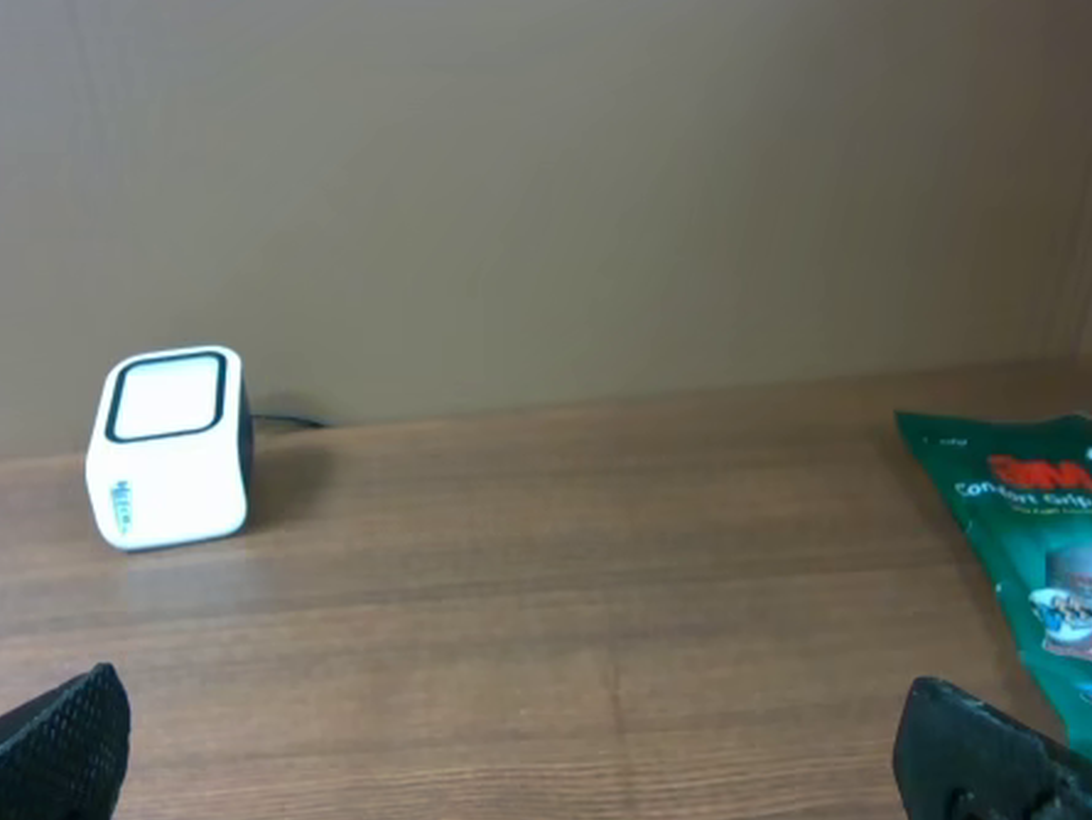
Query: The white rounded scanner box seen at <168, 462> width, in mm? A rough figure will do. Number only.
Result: 95
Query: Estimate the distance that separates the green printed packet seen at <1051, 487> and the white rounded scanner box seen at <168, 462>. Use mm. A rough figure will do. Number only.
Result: 523
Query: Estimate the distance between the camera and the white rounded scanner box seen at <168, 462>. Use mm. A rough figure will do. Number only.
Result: 476
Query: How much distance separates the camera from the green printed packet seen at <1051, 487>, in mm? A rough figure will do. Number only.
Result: 463
